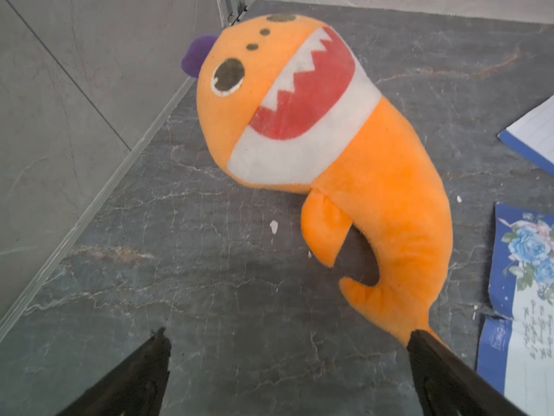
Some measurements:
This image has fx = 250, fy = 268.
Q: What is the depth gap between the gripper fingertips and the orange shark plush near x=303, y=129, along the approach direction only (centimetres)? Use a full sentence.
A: Moving straight along its axis, the tool tip reaches the level of the orange shark plush near x=303, y=129 after 7.9 centimetres.
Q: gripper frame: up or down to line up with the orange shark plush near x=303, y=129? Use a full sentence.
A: For pointing at the orange shark plush near x=303, y=129, the required vertical shift in the gripper's own frame is up.
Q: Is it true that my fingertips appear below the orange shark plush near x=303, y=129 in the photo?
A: Yes.
